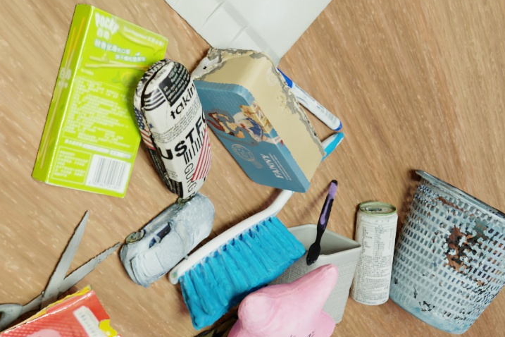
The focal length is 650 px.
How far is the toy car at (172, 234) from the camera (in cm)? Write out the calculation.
Edge pixels: (125, 271), (213, 206)
Physical span ≈ 11.5 cm
Span in pixels = sqrt((213 - 125)^2 + (271 - 206)^2) = 109 px
Depth = focal length * physical span / span in pixels = 650 * 11.5 / 109 = 68.6 cm
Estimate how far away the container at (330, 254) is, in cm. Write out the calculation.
Edge pixels: (359, 244), (334, 321)
Physical span ≈ 10.5 cm
Span in pixels = sqrt((359 - 334)^2 + (321 - 244)^2) = 81 px
Depth = focal length * physical span / span in pixels = 650 * 10.5 / 81 = 84.3 cm
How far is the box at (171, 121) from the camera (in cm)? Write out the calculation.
Edge pixels: (154, 63), (192, 196)
Physical span ≈ 13.3 cm
Span in pixels = sqrt((192 - 154)^2 + (196 - 63)^2) = 138 px
Depth = focal length * physical span / span in pixels = 650 * 13.3 / 138 = 62.6 cm
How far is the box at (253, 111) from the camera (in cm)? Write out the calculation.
Edge pixels: (208, 49), (308, 188)
Physical span ≈ 18.3 cm
Span in pixels = sqrt((308 - 208)^2 + (188 - 49)^2) = 171 px
Depth = focal length * physical span / span in pixels = 650 * 18.3 / 171 = 69.6 cm
